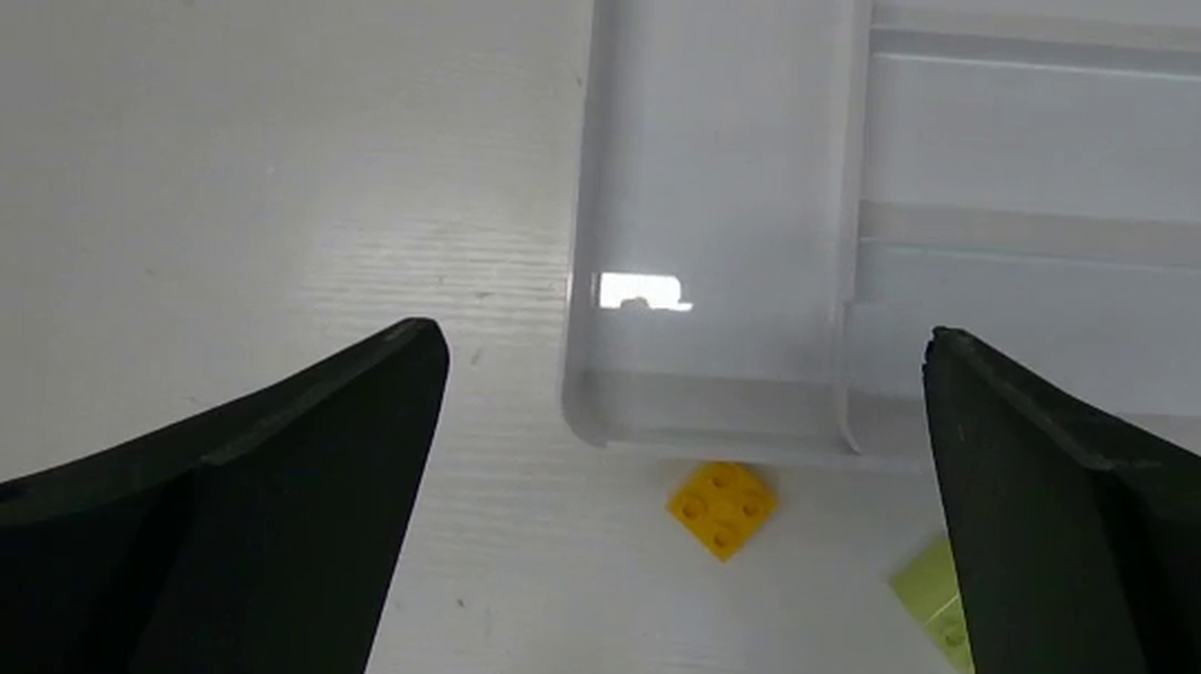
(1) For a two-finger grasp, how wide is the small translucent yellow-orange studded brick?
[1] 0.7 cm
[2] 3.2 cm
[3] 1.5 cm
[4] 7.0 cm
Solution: 2
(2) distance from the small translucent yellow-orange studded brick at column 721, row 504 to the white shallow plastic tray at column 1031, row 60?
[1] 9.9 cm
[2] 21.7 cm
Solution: 2
